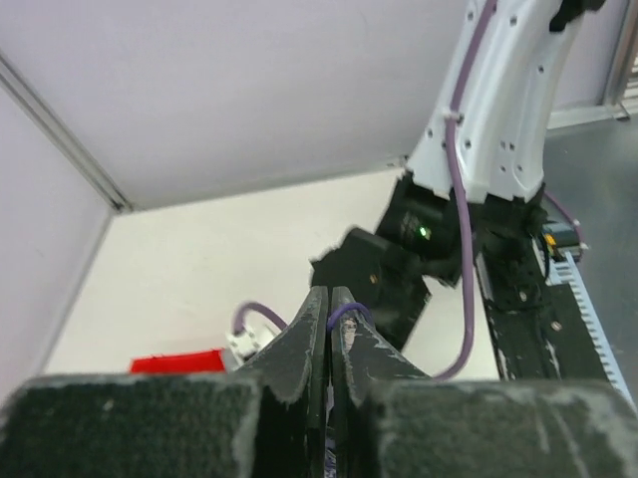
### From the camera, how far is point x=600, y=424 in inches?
Roughly 1.2 inches.

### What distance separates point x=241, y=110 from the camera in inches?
I'd estimate 31.8 inches.

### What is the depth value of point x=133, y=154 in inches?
It's 35.3 inches away.

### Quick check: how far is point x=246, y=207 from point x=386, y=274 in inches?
Around 22.7 inches.

